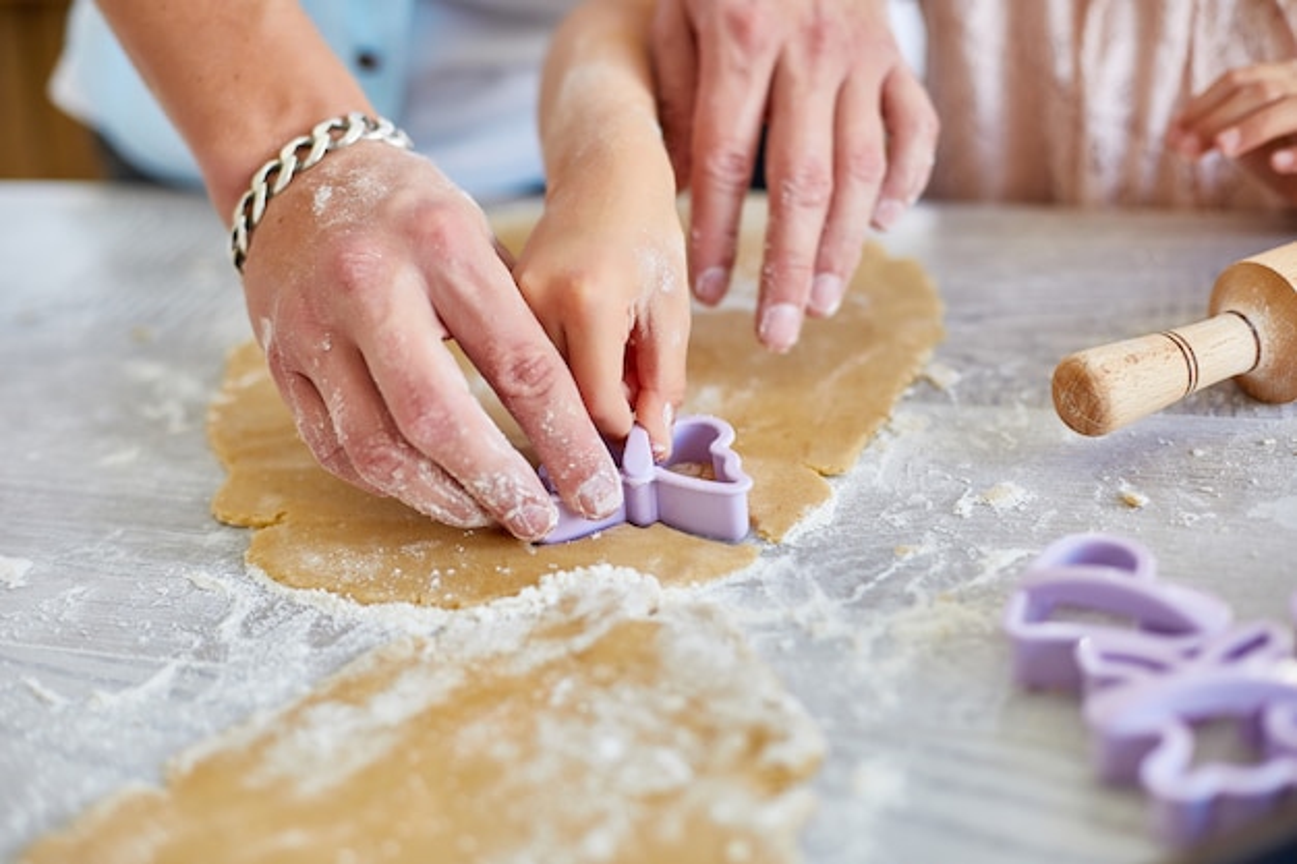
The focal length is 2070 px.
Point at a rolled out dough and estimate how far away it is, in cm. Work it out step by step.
Position in the image: (726, 380)
Edges: (253, 541), (925, 361)
Apparent size = √((925 - 253)² + (541 - 361)²) = 696 px
Actual size ≈ 28.9 cm
Distance from the camera = focal length · actual size / apparent size = 2070 · 28.9 / 696 = 86.0 cm
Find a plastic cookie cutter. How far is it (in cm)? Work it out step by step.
Position in the image: (1097, 595)
Edges: (1005, 622), (1221, 601)
Apparent size = √((1221 - 1005)² + (622 - 601)²) = 217 px
Actual size ≈ 7.4 cm
Distance from the camera = focal length · actual size / apparent size = 2070 · 7.4 / 217 = 70.6 cm
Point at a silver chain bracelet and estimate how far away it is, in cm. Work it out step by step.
Position in the image: (297, 164)
Edges: (231, 226), (386, 119)
Apparent size = √((386 - 231)² + (226 - 119)²) = 188 px
Actual size ≈ 7.7 cm
Distance from the camera = focal length · actual size / apparent size = 2070 · 7.7 / 188 = 84.8 cm
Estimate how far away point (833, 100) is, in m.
0.922
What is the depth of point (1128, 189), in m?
1.121
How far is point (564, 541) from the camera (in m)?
0.792
